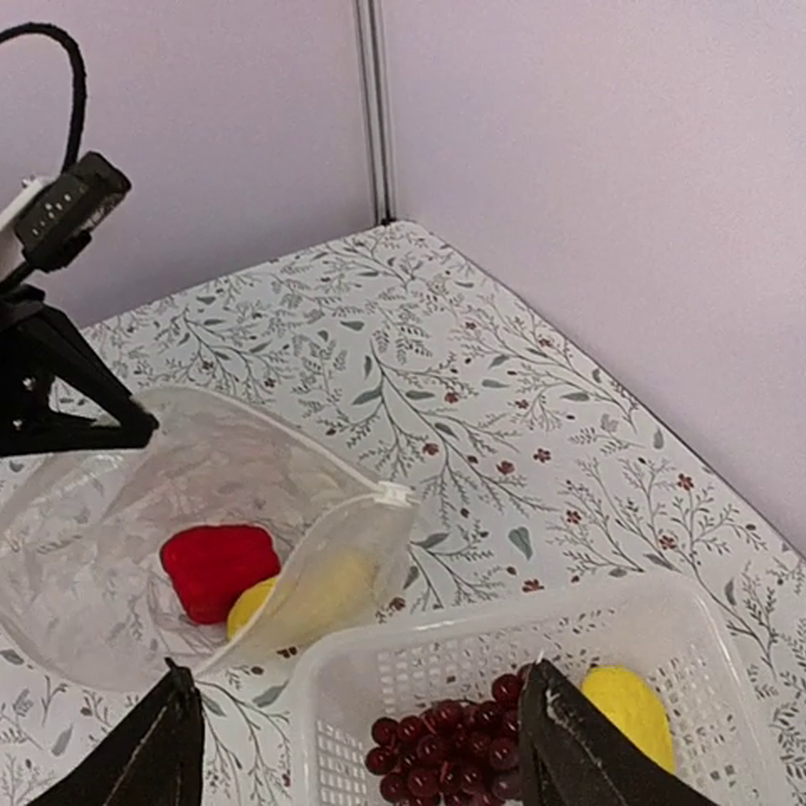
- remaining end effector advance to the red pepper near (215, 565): 0.249 m
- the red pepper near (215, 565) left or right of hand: left
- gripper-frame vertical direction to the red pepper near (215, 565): down
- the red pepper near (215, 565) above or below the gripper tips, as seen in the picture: above
